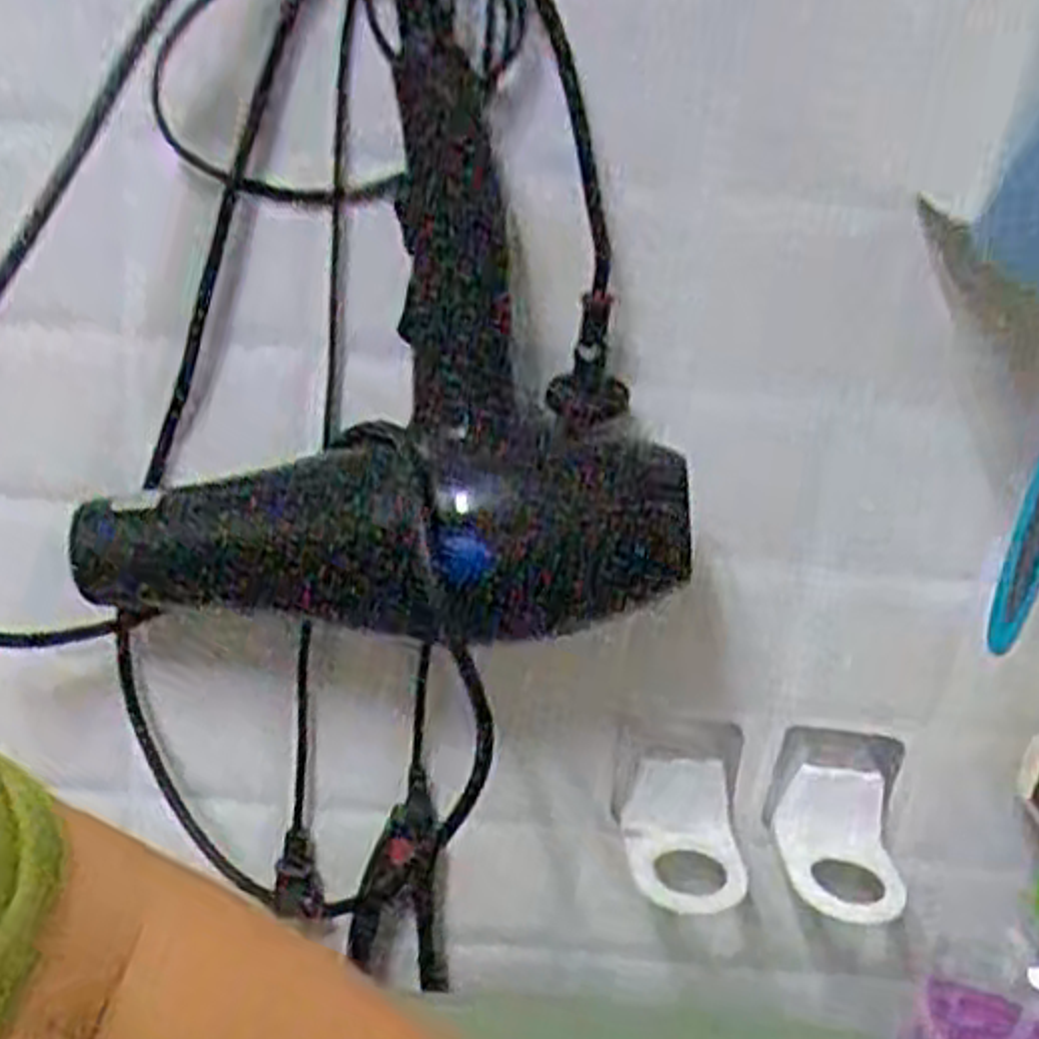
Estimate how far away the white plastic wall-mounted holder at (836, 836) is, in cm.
59.9
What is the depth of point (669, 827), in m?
0.57
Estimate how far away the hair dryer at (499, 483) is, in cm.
51.7
